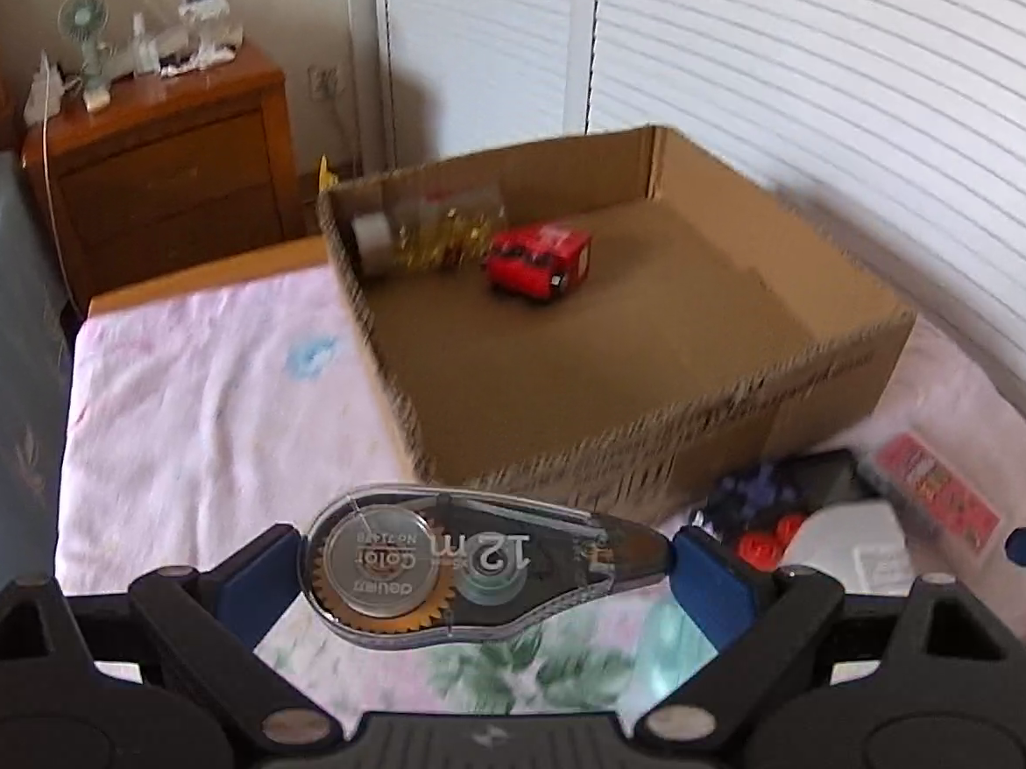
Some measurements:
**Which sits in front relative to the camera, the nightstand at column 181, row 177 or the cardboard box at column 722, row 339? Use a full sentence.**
Comparing how far the nightstand at column 181, row 177 and the cardboard box at column 722, row 339 are from the camera, the nearer is the cardboard box.

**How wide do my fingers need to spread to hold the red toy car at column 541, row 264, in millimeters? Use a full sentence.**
Edge to edge, the red toy car at column 541, row 264 spans 62 mm.

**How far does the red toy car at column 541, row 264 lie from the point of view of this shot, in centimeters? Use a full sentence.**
From the lens, the red toy car at column 541, row 264 is about 36.9 cm away.

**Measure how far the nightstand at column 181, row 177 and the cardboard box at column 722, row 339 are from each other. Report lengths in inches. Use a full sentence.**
The estimated distance from the cardboard box at column 722, row 339 to the nightstand at column 181, row 177 is 38.9 in.

